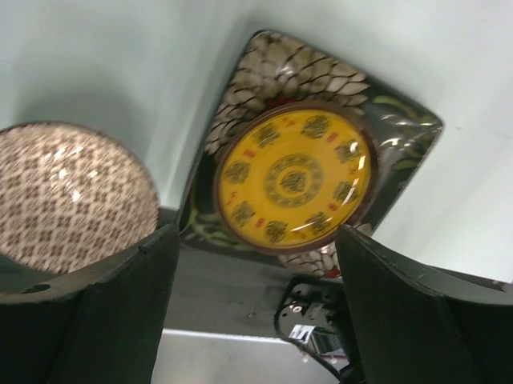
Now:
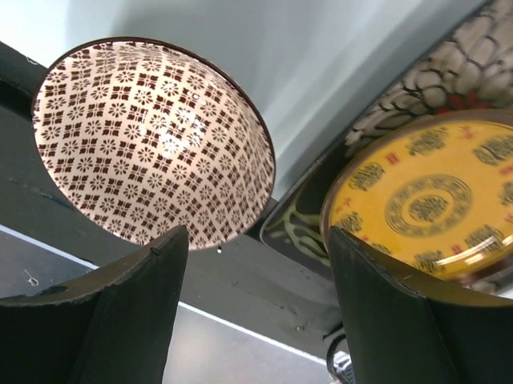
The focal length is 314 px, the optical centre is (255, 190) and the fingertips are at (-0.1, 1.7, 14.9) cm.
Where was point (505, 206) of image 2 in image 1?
[344, 163]
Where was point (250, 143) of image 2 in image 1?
[143, 171]
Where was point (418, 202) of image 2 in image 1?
[285, 180]
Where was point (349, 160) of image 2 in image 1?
[218, 164]
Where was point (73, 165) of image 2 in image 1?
[6, 227]
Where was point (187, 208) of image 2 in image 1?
[111, 235]
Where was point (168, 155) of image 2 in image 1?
[85, 201]
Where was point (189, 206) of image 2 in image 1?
[112, 234]
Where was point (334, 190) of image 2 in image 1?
[216, 189]
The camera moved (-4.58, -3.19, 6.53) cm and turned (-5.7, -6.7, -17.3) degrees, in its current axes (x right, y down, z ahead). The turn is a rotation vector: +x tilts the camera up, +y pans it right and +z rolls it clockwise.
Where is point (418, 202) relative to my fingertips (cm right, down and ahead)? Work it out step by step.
In image 1: (285, 180)
Lens distortion: small
With the camera's turn undone = (285, 180) rotated by (5.7, 6.7, 17.3) degrees = (329, 164)
Disparity in x = 329 - 418 = -89 px
Pixels from centre = 329 - 255 = 74 px
Depth = (focal length * move right - pixels from centre * move ahead) / disparity = (314 * (-4.58) - 74 * 6.53) / (-89) = (-1438.12 - 483.22) / (-89) = -1921.34 / (-89) = 21.6 cm
Right of the camera = (x - centre x) * depth / focal length = (418 - 255) * 21.6 / 314 = 11.2 cm
Down from the camera = (y - centre y) * depth / focal length = (202 - 190) * 21.6 / 314 = 0.8 cm
From the fingertips = (right, down, depth) - fingertips = (11.2, 0.8, 21.6) - (-0.1, 1.7, 14.9) = (11.3, -0.9, 6.7) cm
Between the fingers? no
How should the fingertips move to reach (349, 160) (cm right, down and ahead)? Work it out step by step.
In image 1: (218, 164)
Lens distortion: small
With the camera's turn undone = (218, 164) rotated by (5.7, 6.7, 17.3) degrees = (268, 128)
Disparity in x = 268 - 349 = -81 px
Pixels from centre = 268 - 255 = 13 px
Depth = (focal length * move right - pixels from centre * move ahead) / disparity = (314 * (-4.58) - 13 * 6.53) / (-81) = (-1438.12 - 84.89) / (-81) = -1523.01 / (-81) = 18.8 cm
Right of the camera = (x - centre x) * depth / focal length = (349 - 255) * 18.8 / 314 = 5.6 cm
Down from the camera = (y - centre y) * depth / focal length = (160 - 190) * 18.8 / 314 = -1.8 cm
From the fingertips = (right, down, depth) - fingertips = (5.6, -1.8, 18.8) - (-0.1, 1.7, 14.9) = (5.7, -3.5, 3.9) cm
Between the fingers? no
